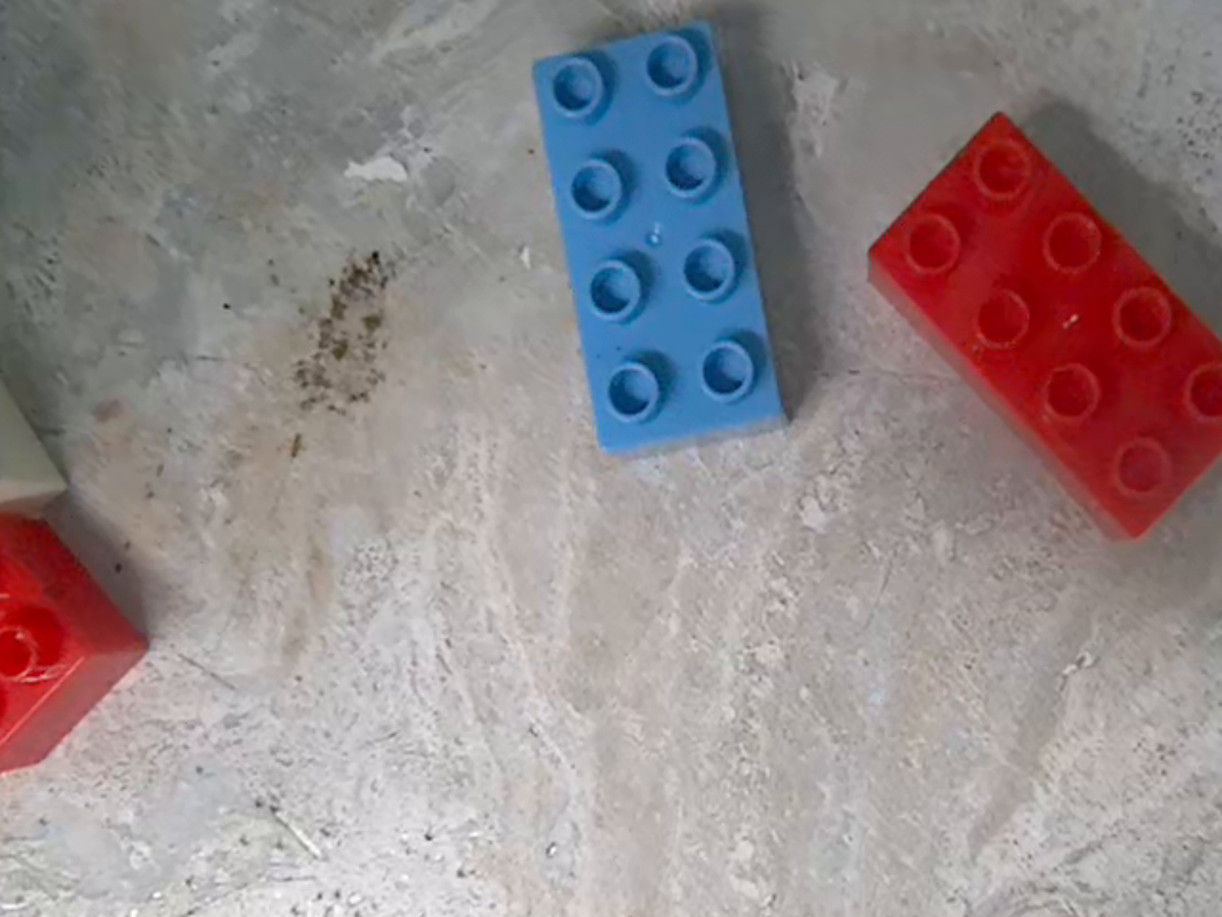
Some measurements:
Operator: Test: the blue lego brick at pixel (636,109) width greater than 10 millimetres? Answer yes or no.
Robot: Yes
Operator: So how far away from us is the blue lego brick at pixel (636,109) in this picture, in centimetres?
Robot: 21.5 centimetres
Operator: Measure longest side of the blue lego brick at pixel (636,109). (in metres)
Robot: 0.063 metres
